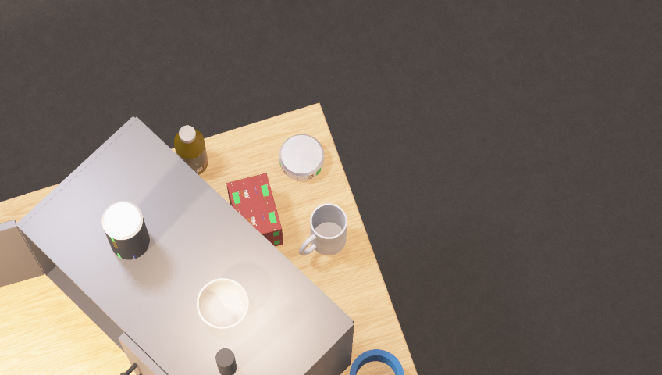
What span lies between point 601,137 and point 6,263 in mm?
1704

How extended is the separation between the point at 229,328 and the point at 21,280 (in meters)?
0.519

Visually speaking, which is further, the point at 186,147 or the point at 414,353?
the point at 414,353

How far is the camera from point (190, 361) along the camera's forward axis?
2677mm

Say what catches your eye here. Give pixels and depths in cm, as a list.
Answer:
- can [126, 230]: 262.2 cm

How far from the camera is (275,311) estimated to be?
8.876ft

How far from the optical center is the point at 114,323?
2.991 meters

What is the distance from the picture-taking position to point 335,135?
13.248 ft

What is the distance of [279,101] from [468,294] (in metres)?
0.672

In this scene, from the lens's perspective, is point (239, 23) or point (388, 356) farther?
point (239, 23)

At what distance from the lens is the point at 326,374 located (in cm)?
285.0

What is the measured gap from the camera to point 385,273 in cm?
392.4

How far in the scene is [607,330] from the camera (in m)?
3.882

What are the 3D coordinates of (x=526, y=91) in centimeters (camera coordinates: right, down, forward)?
(48.8, -23.9, 407.9)

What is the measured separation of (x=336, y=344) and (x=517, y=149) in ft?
4.744

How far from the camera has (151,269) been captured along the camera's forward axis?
8.947 feet

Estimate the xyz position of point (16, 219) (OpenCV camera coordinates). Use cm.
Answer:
(-58.9, 5.9, 306.5)

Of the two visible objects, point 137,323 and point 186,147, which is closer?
point 137,323
